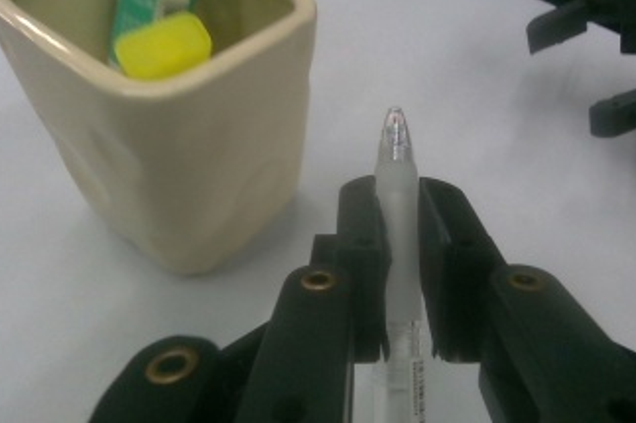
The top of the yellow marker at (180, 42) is 11.6 cm above the work surface.
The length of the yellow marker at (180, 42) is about 2.4 cm.
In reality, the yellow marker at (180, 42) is 1.4 cm wide.
